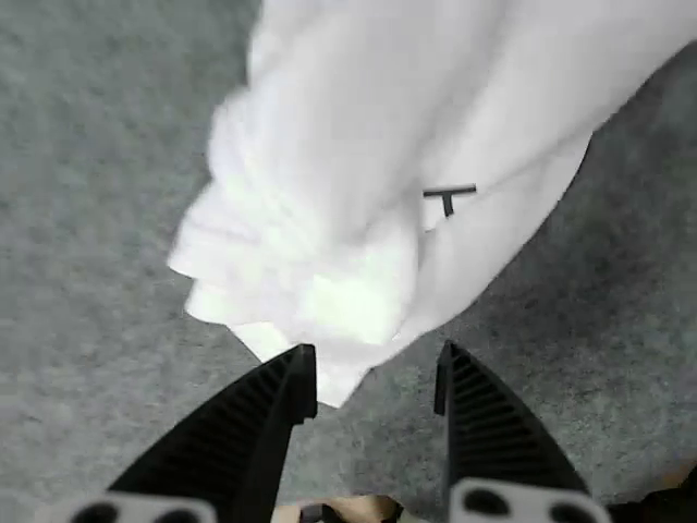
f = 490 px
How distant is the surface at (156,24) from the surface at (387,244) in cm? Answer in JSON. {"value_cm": 9.8}
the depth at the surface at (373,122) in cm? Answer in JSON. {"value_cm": 14.9}
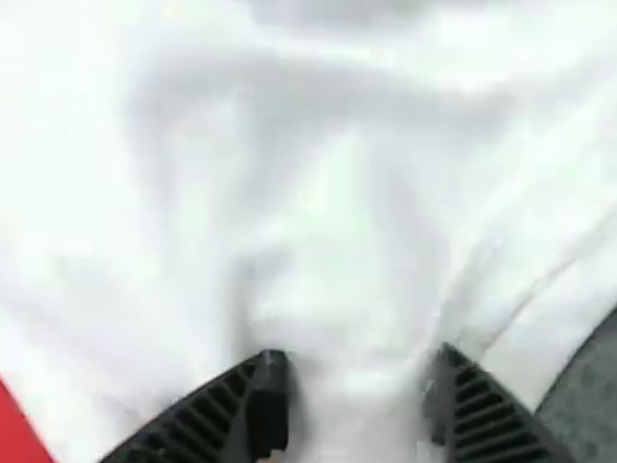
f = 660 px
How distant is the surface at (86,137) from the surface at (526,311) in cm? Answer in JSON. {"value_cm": 9.2}
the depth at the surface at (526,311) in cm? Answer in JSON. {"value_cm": 12.2}
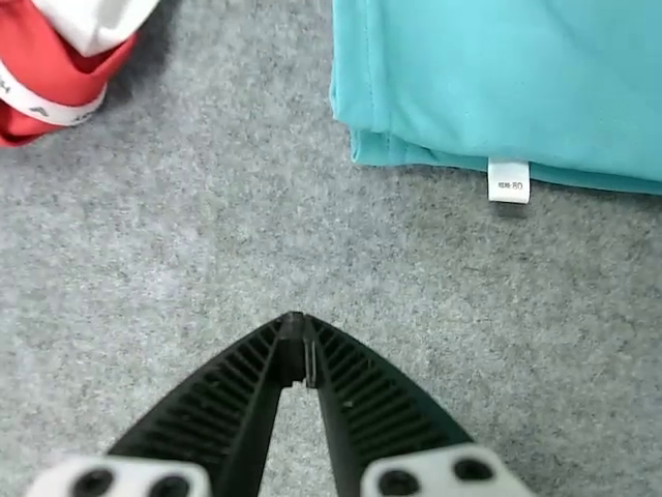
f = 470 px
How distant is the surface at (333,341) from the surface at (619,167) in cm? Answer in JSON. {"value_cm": 12.2}
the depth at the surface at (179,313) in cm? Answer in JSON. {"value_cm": 19.4}
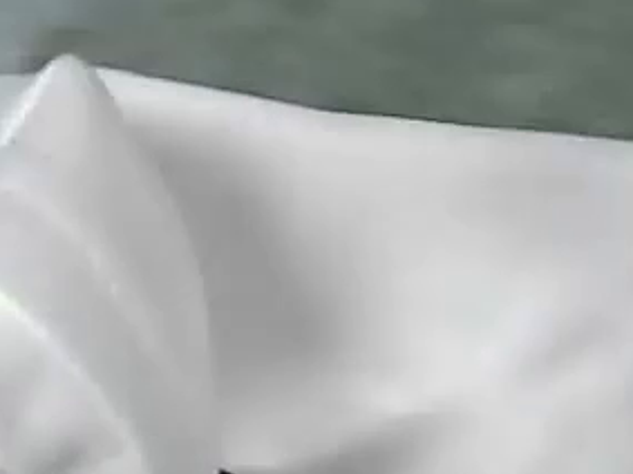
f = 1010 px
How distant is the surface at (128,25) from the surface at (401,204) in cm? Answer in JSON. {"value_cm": 5.1}
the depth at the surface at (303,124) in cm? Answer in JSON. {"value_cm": 16.3}
